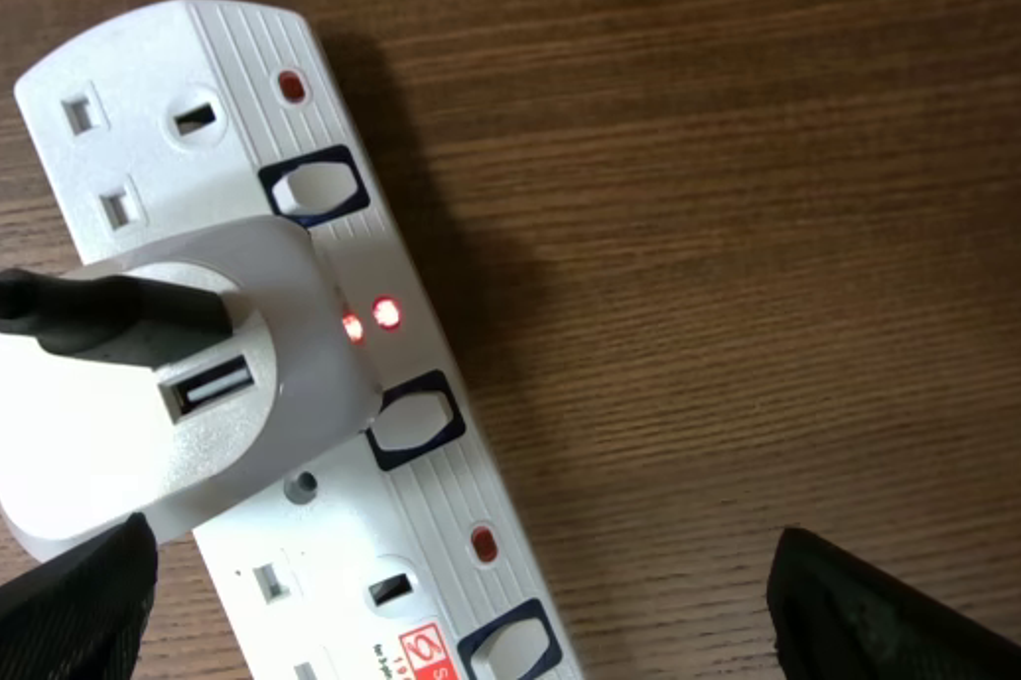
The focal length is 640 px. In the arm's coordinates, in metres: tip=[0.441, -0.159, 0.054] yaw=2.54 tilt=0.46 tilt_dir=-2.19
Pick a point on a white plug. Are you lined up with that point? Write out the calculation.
White plug: pixel (117, 424)
Where the gripper would land: (461, 490)
Gap right in the picture ≈ -0.055 m
Gap up in the picture ≈ 0.018 m
Picture right, in the arm's axes = (cos(yaw), sin(yaw)) = (cos(2.54), sin(2.54)) = (-0.824, 0.566)
Picture up, in the arm's axes = (-sin(yaw), cos(yaw)) = (-0.566, -0.824)
Move = gap right × picture right + gap up × picture up = -0.055 × (-0.824, 0.566) + 0.018 × (-0.566, -0.824) = (0.035, -0.046) m
Goal = tip + move = (0.441, -0.159) + (0.035, -0.046) = (0.476, -0.205) m
Distance to move = √(0.035² + (-0.046)²) = 0.058 m
Lined up (within 0.02 m)? 0.058 ≥ 0.02, so no
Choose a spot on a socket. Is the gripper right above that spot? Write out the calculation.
Socket: pixel (235, 69)
Where the gripper would land: (461, 490)
Gap right in the picture ≈ -0.050 m
Gap up in the picture ≈ 0.091 m
Picture right, in the arm's axes = (cos(yaw), sin(yaw)) = (cos(2.54), sin(2.54)) = (-0.824, 0.566)
Picture up, in the arm's axes = (-sin(yaw), cos(yaw)) = (-0.566, -0.824)
Move = gap right × picture right + gap up × picture up = -0.050 × (-0.824, 0.566) + 0.091 × (-0.566, -0.824) = (-0.010, -0.103) m
Goal = tip + move = (0.441, -0.159) + (-0.010, -0.103) = (0.431, -0.262) m
Distance to move = √((-0.010)² + (-0.103)²) = 0.103 m
Lined up (within 0.02 m)? 0.103 ≥ 0.02, so no
